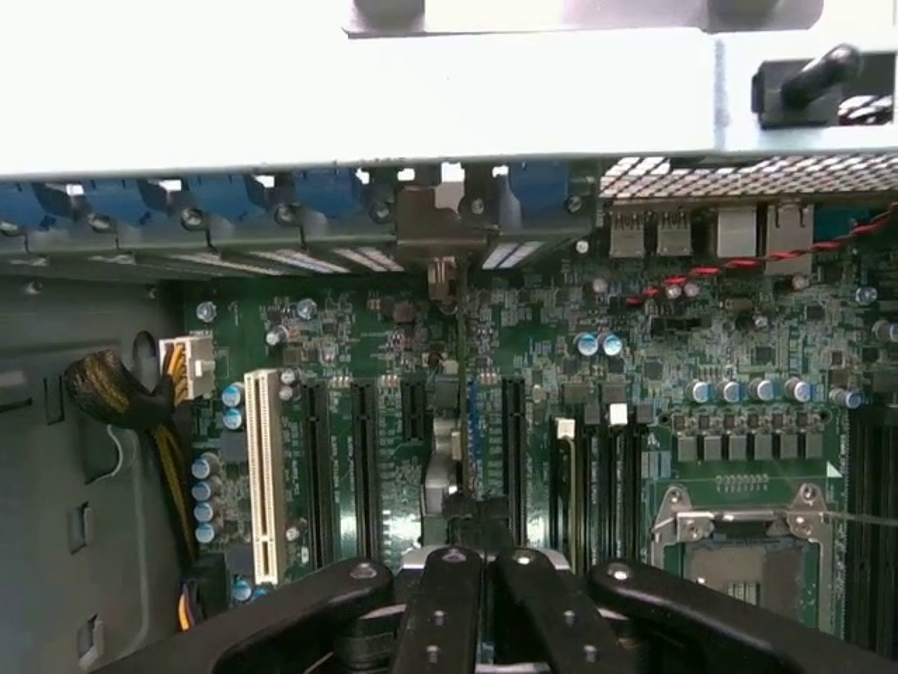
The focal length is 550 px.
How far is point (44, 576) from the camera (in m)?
0.16
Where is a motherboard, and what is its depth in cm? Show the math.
Position in the image: (653, 413)
Edges: (195, 401), (850, 435)
Size in the image = √((850 − 195)² + (435 − 401)²) = 656 px
True size ≈ 27.4 cm
Distance = focal length × true size / size in the image = 550 × 27.4 / 656 = 23.0 cm
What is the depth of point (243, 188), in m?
0.10
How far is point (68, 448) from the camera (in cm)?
17.0
